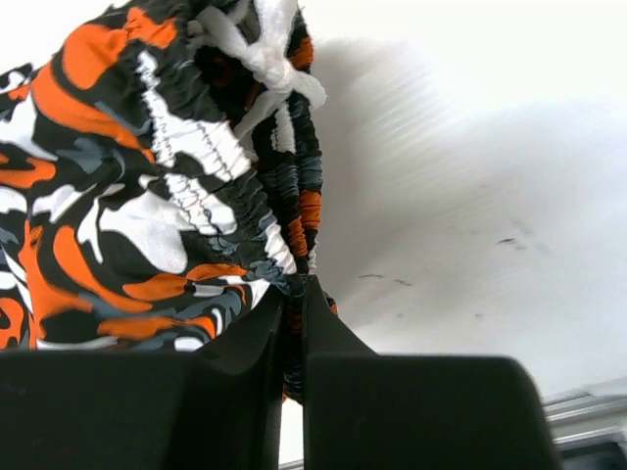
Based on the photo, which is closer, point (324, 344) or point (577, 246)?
point (324, 344)

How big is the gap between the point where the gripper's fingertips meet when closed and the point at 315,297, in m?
0.032

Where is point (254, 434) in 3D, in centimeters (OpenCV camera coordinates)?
(-1.0, 3.2, 6.3)

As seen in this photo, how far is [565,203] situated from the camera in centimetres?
21.9

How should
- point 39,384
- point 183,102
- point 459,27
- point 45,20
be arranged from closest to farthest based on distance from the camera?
point 39,384
point 183,102
point 459,27
point 45,20

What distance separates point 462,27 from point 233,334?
7.51 inches

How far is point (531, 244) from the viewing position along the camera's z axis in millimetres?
232

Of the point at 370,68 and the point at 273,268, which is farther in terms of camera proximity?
the point at 370,68

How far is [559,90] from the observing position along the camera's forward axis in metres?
0.197

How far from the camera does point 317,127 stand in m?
0.223

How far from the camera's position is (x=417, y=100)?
20.9 cm

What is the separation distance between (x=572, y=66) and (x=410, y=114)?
0.082m

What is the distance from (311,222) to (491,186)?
13.2 centimetres

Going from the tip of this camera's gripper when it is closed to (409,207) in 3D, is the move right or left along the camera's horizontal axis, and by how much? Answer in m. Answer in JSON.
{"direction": "right", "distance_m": 0.065}

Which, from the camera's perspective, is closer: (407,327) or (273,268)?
(273,268)

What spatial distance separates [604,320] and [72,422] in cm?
30.1

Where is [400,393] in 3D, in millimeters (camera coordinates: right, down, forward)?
(7, 13, 31)

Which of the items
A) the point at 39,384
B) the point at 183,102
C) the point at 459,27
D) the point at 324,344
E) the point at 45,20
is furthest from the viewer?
the point at 45,20

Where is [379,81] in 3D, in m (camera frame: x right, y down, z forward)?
(0.036, -0.087, 0.208)

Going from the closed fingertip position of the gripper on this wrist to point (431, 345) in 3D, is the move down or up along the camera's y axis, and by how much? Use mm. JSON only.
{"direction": "down", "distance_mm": 57}

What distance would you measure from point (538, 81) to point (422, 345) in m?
0.179

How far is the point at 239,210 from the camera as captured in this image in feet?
0.373

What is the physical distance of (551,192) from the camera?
0.218m

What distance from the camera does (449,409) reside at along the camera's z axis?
3.1 cm

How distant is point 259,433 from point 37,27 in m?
0.270

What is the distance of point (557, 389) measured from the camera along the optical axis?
0.890 feet

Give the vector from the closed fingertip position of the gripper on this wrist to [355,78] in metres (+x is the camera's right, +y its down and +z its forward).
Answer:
(0.029, -0.105, 0.060)
